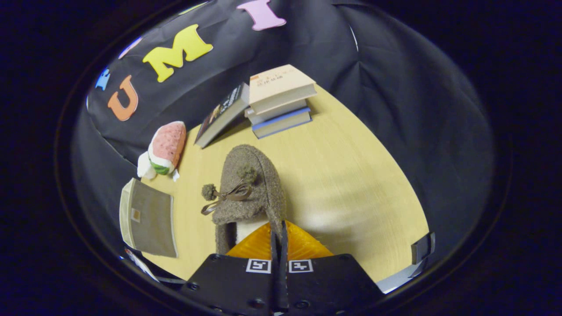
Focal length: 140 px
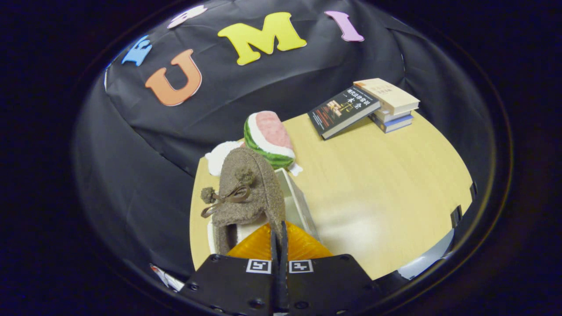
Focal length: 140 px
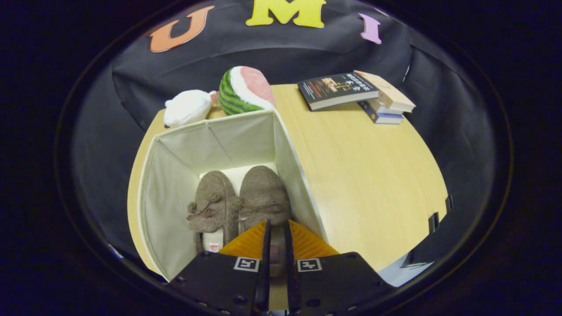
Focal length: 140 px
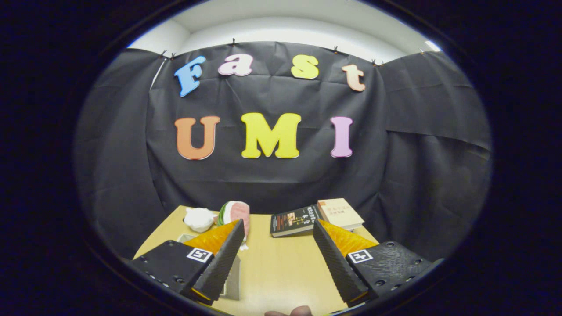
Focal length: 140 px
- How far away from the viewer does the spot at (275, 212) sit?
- about 35.8 in
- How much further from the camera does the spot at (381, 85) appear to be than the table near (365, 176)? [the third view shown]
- about 3.5 in
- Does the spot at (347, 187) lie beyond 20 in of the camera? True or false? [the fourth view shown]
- true
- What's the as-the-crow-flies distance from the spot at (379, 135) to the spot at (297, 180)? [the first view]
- about 30.5 in
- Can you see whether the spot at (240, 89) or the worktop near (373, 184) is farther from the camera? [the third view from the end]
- the spot at (240, 89)
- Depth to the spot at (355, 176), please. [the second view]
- about 14.8 in
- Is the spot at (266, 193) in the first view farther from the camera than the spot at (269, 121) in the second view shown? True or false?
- false
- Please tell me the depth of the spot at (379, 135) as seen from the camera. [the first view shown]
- about 29.3 in
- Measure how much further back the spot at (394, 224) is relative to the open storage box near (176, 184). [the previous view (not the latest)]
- about 1.8 in
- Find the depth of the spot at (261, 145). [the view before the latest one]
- about 9.2 in
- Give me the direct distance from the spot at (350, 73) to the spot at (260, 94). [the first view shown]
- about 26.5 in
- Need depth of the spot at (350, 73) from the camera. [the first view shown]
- about 24.2 in
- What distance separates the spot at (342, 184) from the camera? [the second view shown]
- about 14.8 in
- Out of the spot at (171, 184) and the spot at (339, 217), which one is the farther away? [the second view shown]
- the spot at (171, 184)
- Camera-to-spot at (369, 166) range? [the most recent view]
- about 37.2 in
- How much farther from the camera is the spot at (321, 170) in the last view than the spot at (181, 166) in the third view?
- 27.3 in
